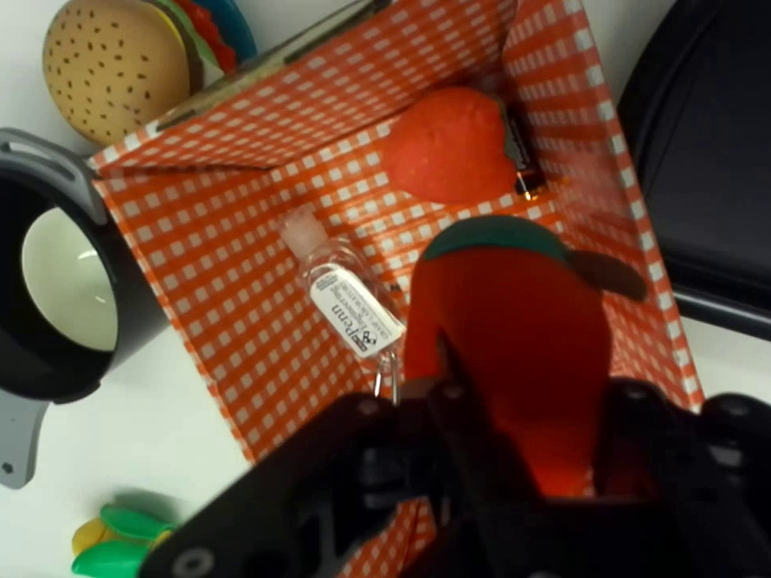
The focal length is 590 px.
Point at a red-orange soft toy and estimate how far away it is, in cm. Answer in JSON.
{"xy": [446, 144], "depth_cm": 22.9}
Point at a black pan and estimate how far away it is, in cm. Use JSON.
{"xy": [10, 281], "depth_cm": 32.8}
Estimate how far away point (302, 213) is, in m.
0.293
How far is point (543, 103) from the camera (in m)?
0.220
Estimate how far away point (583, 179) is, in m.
0.215
